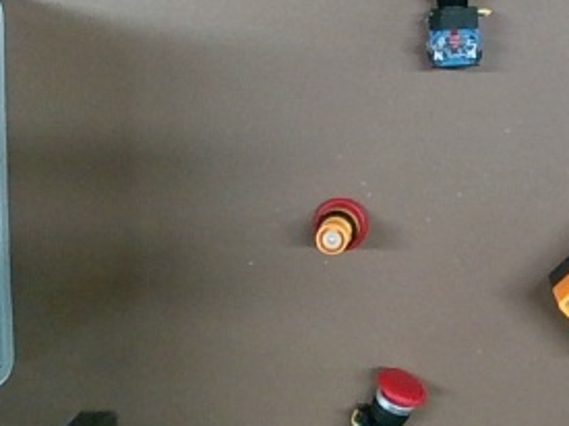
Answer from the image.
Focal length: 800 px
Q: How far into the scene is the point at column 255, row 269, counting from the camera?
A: around 59.5 cm
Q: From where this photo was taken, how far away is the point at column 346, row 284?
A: around 58.4 cm
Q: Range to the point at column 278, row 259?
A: around 58.9 cm
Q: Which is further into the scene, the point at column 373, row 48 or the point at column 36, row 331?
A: the point at column 36, row 331
